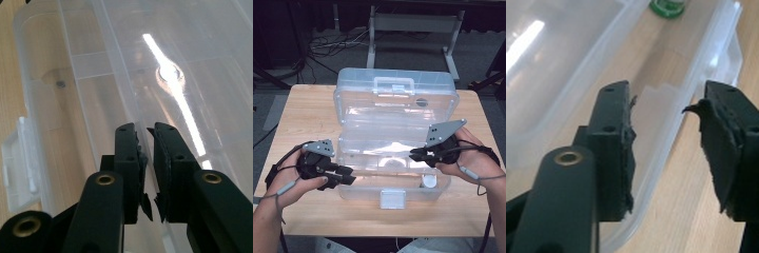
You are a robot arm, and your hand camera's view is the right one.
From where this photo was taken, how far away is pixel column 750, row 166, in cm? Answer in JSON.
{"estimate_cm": 7.9}
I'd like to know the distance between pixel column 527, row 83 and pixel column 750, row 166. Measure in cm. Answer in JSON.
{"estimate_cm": 21.9}
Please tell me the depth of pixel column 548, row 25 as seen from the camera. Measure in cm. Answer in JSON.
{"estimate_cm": 28.9}
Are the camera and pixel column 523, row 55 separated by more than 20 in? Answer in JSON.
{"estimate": false}
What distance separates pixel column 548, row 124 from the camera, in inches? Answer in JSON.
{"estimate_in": 9.8}
